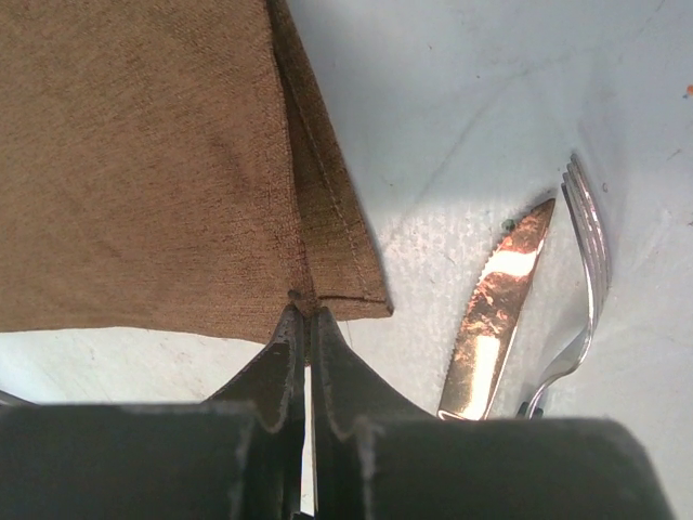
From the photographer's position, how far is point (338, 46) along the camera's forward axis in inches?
5.34

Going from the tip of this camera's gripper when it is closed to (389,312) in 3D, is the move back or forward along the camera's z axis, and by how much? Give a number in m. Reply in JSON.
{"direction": "forward", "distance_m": 0.037}

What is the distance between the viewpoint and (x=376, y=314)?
0.19m

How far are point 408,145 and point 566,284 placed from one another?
0.217 feet

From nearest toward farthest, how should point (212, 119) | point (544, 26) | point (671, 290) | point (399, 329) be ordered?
point (544, 26), point (671, 290), point (212, 119), point (399, 329)

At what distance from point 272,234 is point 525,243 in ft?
0.29

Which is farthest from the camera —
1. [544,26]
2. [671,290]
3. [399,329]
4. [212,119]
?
[399,329]

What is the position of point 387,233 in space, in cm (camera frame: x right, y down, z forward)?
(1.4, -0.9, 16.6)

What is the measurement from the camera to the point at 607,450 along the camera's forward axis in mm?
33

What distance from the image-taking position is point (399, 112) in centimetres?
14.0

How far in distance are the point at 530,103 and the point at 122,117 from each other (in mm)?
147

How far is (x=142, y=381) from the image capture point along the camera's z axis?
31.7cm

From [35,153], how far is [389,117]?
0.571ft

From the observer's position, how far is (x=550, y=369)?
0.557 feet

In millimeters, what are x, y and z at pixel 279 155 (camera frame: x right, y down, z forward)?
(-22, -35, 155)

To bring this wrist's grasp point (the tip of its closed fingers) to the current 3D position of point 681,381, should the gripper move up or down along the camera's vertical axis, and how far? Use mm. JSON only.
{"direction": "down", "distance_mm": 22}

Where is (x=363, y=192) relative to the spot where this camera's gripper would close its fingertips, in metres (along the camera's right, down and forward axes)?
(0.018, -0.040, 0.012)

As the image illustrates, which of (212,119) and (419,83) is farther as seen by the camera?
(212,119)

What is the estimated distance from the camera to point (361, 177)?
0.16 metres

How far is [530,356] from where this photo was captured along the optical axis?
17.3cm

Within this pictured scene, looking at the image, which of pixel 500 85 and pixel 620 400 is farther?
pixel 620 400

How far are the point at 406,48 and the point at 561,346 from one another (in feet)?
0.36

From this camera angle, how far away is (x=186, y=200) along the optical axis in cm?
19.0

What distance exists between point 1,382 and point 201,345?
0.35 metres

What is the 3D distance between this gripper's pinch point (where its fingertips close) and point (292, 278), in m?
0.03

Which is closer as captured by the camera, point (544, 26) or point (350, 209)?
point (544, 26)

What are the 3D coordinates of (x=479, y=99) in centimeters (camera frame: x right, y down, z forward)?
(3.6, -4.4, 13.0)
